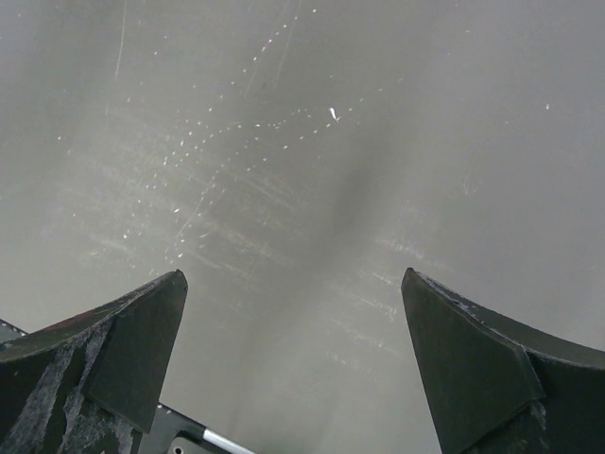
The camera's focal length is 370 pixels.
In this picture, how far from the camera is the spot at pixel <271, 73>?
319 mm
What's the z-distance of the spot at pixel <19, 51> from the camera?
342 mm
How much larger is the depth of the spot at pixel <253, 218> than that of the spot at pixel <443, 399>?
219 mm
